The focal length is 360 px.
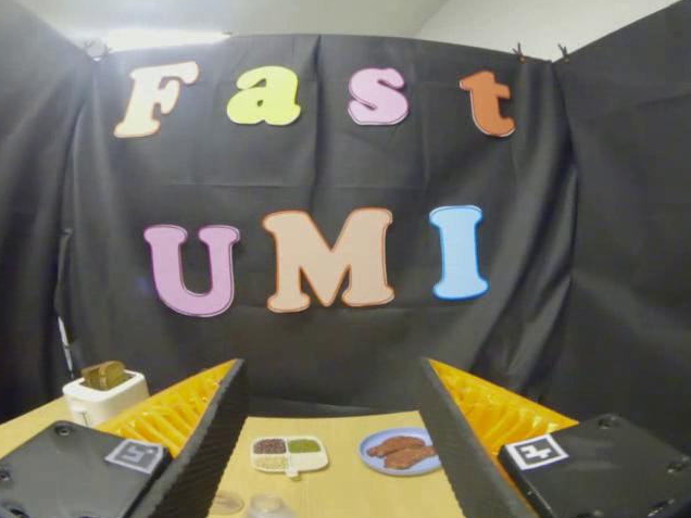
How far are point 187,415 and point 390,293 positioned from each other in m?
0.872

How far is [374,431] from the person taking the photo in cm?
75.7

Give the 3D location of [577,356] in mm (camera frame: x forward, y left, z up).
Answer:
(864, -684, -353)

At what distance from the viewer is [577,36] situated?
92.0 cm

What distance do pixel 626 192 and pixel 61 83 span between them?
195.2cm

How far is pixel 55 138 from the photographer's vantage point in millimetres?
877

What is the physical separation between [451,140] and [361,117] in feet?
0.949

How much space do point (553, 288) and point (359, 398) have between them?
67.5cm

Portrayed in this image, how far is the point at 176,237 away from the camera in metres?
0.956

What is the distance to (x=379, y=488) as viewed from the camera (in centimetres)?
52.9

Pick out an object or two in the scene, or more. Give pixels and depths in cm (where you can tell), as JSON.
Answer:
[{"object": "white toaster", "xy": [104, 394], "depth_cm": 55.9}, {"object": "white divided dish", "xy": [289, 454], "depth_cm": 63.6}, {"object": "wooden table", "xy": [368, 516]}]

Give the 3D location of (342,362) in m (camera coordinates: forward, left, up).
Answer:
(0.956, 0.007, -0.330)

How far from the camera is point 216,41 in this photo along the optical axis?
40.32 inches

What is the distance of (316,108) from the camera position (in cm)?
99.5

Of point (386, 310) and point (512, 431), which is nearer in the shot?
point (512, 431)

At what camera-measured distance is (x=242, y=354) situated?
952mm

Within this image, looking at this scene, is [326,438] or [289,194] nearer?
[326,438]

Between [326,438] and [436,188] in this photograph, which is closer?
[326,438]
